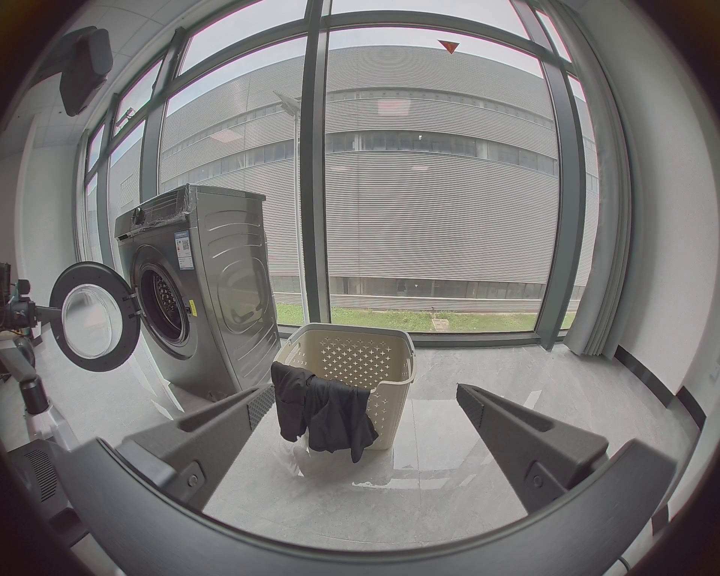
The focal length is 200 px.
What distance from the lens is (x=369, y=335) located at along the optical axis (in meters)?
0.667

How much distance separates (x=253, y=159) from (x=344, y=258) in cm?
81.2

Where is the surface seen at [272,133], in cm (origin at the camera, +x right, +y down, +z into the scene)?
(-49.9, -88.3, 87.1)

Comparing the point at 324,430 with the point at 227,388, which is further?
the point at 227,388

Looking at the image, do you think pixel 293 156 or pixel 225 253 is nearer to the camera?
pixel 225 253

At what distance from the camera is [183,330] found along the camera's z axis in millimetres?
536

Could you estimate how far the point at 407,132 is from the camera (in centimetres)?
80.1

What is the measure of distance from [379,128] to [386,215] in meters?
0.457

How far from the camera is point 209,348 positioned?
533 millimetres

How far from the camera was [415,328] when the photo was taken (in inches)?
45.15

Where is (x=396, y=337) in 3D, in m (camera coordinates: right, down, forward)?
(0.125, 0.168, 0.641)

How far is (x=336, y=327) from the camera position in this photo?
0.679 metres

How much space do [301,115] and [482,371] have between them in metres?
1.574

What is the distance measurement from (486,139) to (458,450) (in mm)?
1410

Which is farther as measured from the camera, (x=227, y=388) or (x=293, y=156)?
(x=293, y=156)

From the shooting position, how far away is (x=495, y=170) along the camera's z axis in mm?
811

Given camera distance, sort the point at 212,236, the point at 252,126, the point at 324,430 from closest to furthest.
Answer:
the point at 324,430 < the point at 212,236 < the point at 252,126

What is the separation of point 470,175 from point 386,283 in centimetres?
74.4

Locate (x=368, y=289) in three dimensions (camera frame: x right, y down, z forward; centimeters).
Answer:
(5.0, 1.0, 109.8)

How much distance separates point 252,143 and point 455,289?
1.472 m

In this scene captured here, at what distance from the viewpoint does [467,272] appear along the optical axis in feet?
3.303

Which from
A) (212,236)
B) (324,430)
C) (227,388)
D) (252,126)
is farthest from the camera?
(252,126)

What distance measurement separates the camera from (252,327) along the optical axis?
71.7 centimetres
